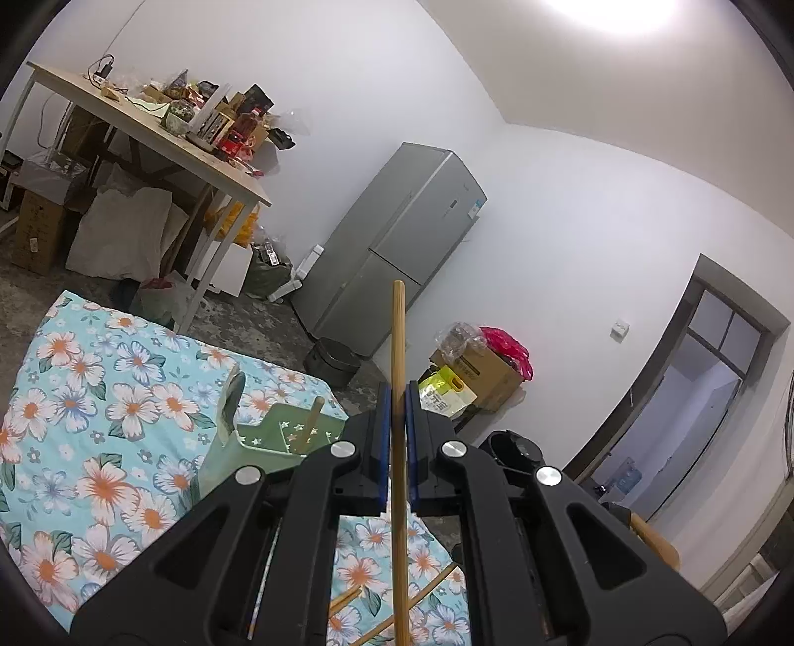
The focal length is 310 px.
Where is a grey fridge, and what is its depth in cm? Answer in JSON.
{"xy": [397, 239], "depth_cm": 202.7}
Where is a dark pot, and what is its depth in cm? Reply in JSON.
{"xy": [333, 358], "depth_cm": 163.0}
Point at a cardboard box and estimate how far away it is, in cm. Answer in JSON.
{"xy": [487, 368], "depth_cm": 160.8}
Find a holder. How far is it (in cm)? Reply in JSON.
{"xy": [268, 443], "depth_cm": 27.4}
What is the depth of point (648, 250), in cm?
145.2
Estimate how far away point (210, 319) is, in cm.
137.0
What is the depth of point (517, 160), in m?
2.362
